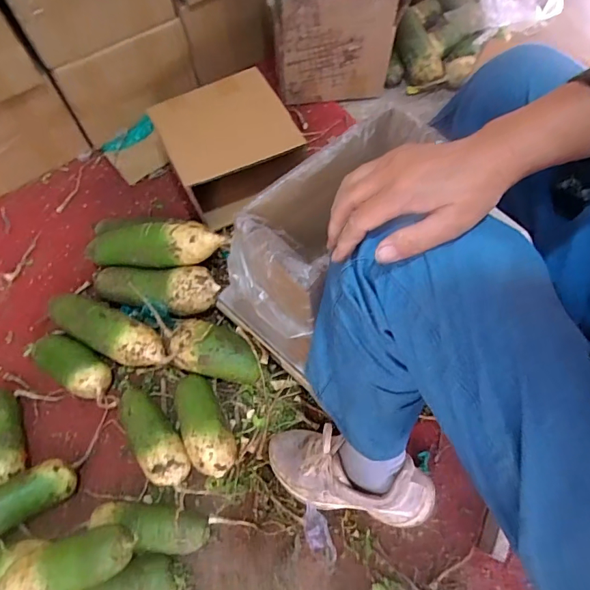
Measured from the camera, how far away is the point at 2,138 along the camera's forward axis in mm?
940

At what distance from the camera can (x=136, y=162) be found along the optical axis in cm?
100.8

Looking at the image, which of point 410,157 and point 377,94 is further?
point 377,94

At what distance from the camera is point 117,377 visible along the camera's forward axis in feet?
2.543

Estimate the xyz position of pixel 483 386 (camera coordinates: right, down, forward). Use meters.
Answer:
(0.133, 0.065, 0.309)

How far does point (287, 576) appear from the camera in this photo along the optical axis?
24.60 inches

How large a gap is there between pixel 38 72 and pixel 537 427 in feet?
3.470

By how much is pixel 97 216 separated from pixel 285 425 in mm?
619

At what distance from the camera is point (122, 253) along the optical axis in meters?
0.800

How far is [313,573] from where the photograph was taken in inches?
24.64

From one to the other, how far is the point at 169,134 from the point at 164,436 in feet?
1.975

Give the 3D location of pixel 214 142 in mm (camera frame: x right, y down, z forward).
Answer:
(-171, -326, 936)

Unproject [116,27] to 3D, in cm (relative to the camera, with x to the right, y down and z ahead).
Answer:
(-38.2, -57.2, 93.7)

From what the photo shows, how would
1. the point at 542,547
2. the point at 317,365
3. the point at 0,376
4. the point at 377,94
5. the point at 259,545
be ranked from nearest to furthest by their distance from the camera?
the point at 542,547
the point at 317,365
the point at 259,545
the point at 0,376
the point at 377,94

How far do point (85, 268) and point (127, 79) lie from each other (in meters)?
0.451

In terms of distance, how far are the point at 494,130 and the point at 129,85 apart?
0.932 meters

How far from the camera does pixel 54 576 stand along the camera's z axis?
1.774 feet

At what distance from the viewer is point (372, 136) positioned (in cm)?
55.4

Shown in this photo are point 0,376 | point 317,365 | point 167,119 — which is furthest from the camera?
point 167,119

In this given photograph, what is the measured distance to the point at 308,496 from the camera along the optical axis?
0.639 meters

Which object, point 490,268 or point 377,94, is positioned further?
point 377,94

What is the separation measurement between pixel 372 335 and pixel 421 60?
861 mm

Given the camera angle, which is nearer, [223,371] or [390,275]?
[390,275]
